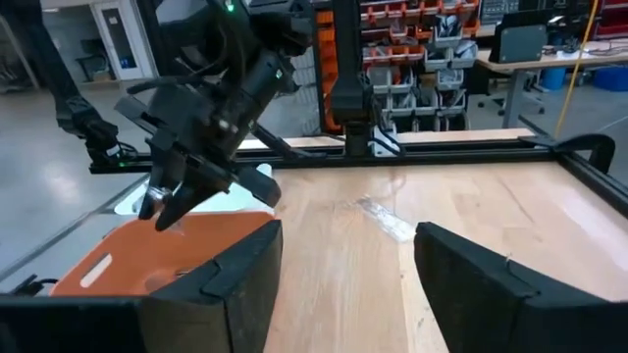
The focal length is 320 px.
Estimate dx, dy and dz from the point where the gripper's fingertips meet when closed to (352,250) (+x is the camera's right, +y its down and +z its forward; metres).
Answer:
(0.039, 0.079, 0.315)

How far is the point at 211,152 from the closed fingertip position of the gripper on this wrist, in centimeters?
22.5

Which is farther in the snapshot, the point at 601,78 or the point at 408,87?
the point at 601,78

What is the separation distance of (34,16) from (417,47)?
192.9cm

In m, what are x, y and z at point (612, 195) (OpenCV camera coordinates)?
(0.429, 0.026, 0.452)

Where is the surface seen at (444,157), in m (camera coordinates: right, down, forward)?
(0.251, -0.040, 0.612)

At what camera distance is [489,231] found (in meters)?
0.428

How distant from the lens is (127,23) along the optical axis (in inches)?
172.45

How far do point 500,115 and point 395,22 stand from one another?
62.43 inches

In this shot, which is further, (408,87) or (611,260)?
(408,87)

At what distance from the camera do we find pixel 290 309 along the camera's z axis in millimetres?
351

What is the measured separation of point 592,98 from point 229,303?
4.422 metres

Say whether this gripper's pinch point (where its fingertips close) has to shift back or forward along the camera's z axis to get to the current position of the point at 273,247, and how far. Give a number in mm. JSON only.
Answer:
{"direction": "back", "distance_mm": 20}

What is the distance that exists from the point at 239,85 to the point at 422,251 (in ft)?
0.846

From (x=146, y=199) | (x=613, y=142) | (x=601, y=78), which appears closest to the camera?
(x=146, y=199)

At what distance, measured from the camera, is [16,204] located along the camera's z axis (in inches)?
98.31

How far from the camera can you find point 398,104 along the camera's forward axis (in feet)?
7.086

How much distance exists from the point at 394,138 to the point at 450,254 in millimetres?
627

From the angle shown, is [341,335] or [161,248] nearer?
[341,335]

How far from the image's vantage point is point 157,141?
11.40 inches

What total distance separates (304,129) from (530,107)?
2311mm

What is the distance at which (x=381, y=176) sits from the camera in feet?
1.976

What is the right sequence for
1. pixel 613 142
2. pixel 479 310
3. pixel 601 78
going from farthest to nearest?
pixel 601 78
pixel 613 142
pixel 479 310

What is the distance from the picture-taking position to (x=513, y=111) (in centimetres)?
236.3

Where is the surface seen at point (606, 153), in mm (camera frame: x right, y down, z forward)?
(516, -43, 554)

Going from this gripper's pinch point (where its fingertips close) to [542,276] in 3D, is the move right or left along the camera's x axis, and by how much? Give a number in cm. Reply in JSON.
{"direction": "right", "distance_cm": 3.7}

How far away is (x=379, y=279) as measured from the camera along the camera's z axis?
14.76 inches
